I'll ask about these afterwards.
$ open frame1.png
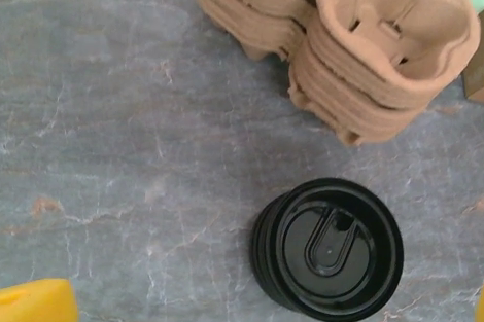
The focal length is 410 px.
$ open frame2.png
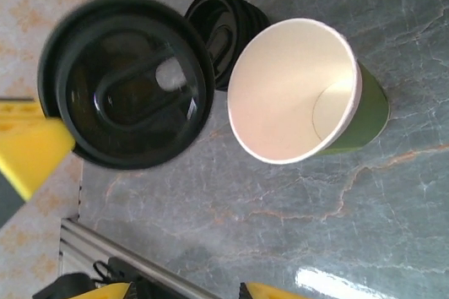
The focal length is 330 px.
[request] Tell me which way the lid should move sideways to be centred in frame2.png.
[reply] right
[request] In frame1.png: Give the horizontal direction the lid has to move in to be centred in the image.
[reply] left
